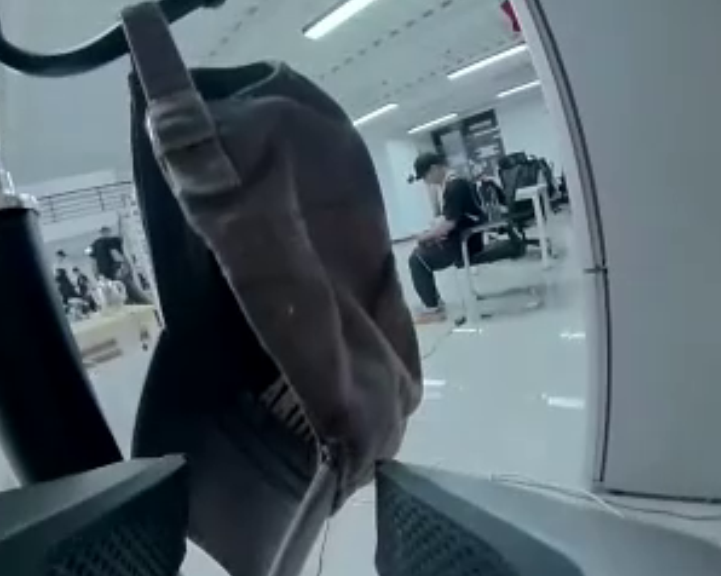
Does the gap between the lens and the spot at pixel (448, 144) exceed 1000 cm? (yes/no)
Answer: No
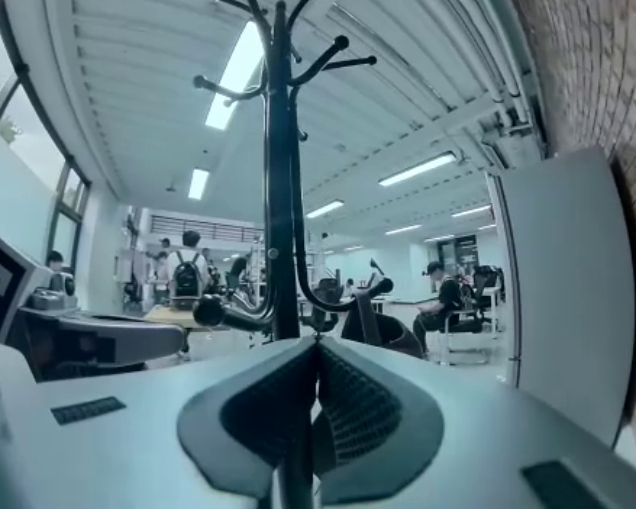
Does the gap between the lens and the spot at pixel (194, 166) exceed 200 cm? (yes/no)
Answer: Yes
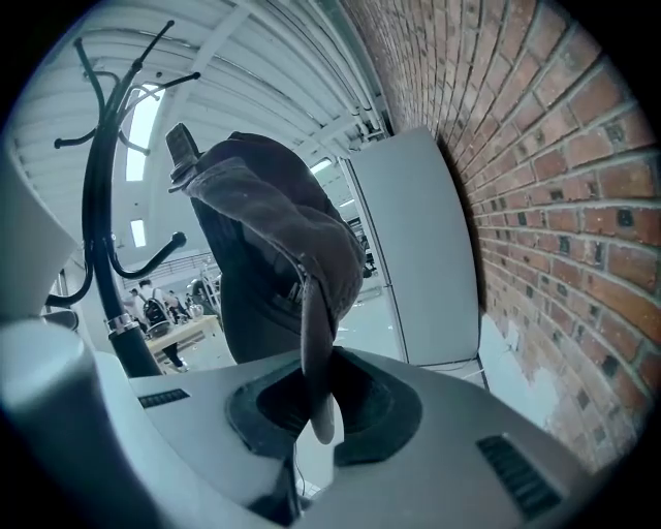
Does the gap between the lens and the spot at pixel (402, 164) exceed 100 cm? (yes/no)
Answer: No
